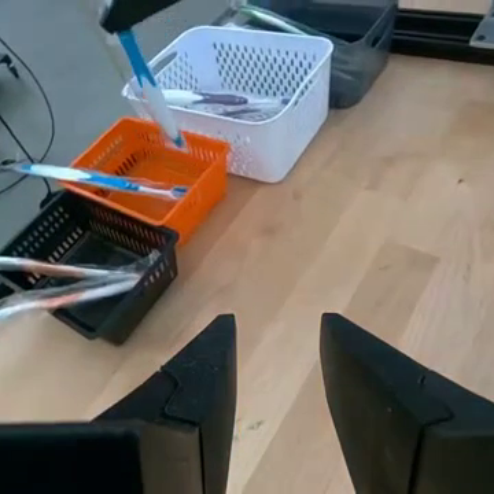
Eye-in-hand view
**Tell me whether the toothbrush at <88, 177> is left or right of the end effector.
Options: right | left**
left

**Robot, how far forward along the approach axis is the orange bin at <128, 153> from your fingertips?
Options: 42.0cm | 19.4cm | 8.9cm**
42.0cm

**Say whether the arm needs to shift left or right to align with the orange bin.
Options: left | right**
left

